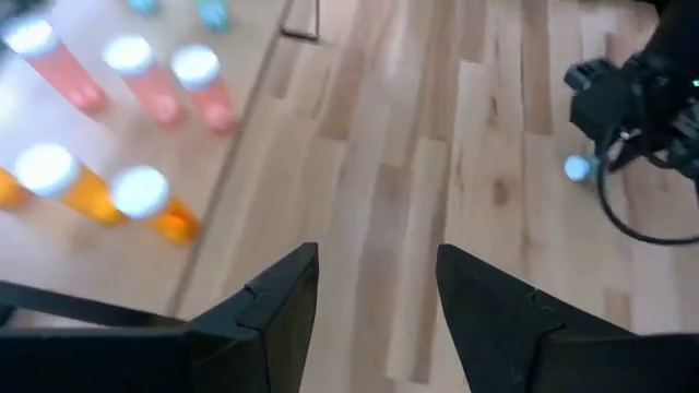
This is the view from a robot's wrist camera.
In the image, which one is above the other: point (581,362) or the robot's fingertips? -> the robot's fingertips
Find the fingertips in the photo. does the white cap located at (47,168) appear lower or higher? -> higher
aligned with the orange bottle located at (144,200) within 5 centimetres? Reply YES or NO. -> NO
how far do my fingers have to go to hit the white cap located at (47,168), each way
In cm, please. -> left: 16.8 / up: 0.9 / forward: 7.8
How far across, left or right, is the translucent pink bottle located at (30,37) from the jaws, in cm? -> left: 20.6
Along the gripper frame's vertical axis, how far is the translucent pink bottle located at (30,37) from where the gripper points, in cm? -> up: 7.5
